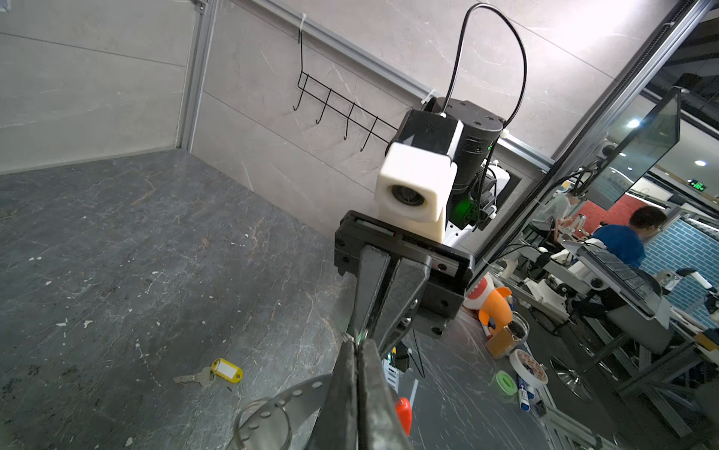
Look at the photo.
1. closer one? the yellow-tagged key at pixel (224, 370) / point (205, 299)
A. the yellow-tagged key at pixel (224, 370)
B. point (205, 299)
A. the yellow-tagged key at pixel (224, 370)
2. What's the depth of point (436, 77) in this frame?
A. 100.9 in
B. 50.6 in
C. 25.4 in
C. 25.4 in
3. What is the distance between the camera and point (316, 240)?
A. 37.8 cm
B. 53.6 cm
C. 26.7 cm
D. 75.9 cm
D. 75.9 cm
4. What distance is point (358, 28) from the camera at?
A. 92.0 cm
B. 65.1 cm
B. 65.1 cm
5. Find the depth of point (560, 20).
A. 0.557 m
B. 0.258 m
A. 0.557 m
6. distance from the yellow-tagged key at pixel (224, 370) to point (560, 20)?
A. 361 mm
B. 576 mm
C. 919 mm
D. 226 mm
C. 919 mm
